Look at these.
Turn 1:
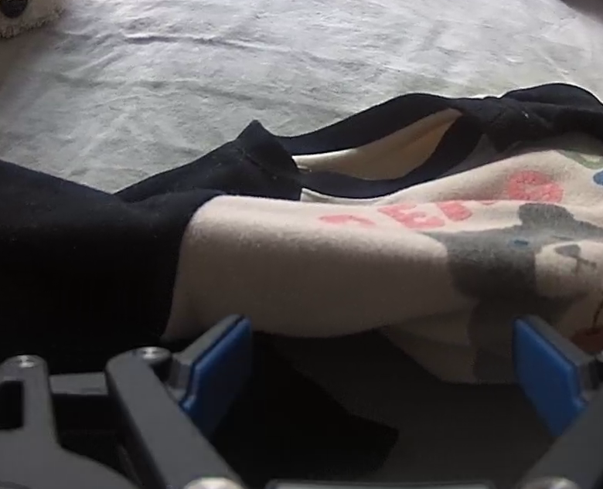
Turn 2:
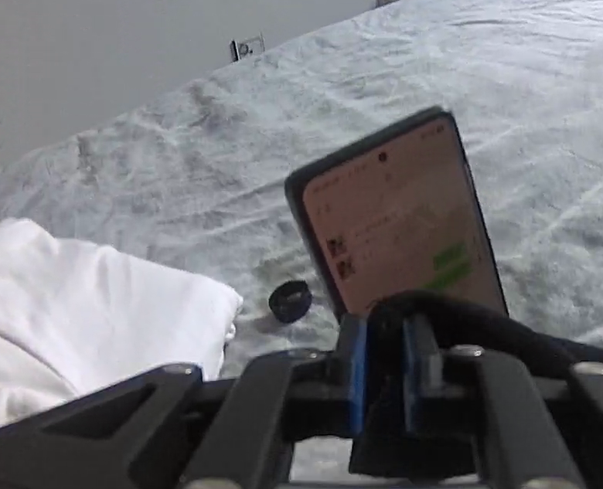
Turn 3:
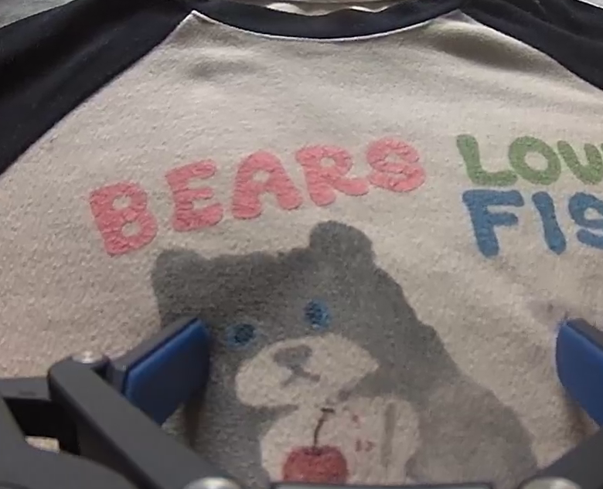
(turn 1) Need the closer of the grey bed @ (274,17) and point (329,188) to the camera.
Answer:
point (329,188)
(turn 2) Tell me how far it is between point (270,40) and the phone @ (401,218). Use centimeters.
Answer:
139.4 cm
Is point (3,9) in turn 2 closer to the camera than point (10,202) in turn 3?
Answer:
no
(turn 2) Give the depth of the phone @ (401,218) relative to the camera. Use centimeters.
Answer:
21.7 cm
